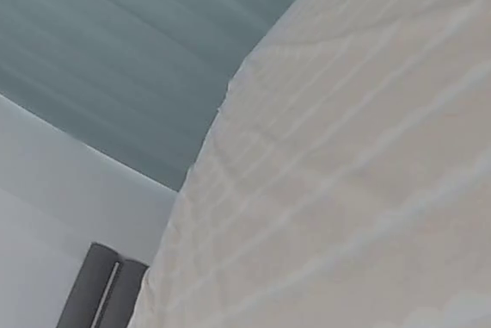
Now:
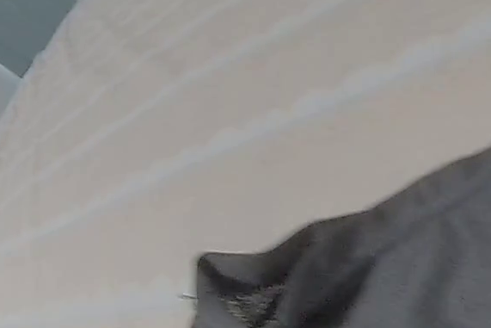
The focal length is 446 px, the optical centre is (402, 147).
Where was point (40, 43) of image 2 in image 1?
[189, 156]
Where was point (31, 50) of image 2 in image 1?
[181, 163]
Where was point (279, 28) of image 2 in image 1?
out of view
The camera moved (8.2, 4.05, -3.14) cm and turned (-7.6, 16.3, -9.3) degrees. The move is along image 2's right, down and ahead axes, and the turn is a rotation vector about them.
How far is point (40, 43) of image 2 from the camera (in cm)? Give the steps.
In image 1: (189, 156)
Lens distortion: too large to triangulate
Depth ~ 171.4 cm
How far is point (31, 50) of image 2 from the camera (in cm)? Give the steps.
In image 1: (181, 163)
Lens distortion: too large to triangulate
Depth ~ 174.0 cm
